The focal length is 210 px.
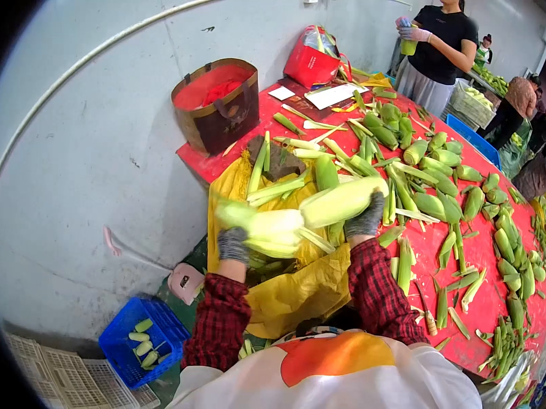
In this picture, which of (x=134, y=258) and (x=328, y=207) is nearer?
(x=328, y=207)

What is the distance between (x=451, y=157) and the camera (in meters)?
0.707

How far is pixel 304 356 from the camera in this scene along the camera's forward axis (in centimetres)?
22.3

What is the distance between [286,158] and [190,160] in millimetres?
402

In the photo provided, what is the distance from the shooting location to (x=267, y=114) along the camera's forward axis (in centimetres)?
91.1

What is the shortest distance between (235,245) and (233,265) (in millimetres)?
41

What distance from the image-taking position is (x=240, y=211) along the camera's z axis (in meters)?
0.432

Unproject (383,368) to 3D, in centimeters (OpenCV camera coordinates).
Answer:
(12.2, 19.3, 16.1)

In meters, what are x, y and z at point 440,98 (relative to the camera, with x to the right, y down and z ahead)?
(1.076, -0.712, 0.911)

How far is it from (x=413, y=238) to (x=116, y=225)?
1.236 meters

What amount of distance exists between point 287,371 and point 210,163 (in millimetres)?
719

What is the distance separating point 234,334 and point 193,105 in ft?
2.652

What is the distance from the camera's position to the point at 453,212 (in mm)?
586

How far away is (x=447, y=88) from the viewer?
87.0cm

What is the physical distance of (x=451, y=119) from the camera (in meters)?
1.236

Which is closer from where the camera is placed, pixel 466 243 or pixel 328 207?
pixel 328 207

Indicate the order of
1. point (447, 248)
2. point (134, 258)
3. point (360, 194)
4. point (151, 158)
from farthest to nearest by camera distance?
point (134, 258), point (151, 158), point (447, 248), point (360, 194)

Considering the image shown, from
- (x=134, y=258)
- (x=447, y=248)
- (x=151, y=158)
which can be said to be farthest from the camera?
(x=134, y=258)

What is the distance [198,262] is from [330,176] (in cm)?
125.1

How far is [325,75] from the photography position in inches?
36.12

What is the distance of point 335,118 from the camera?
2.885ft

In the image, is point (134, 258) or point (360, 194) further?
point (134, 258)

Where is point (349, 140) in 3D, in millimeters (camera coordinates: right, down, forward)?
(320, -274, 824)
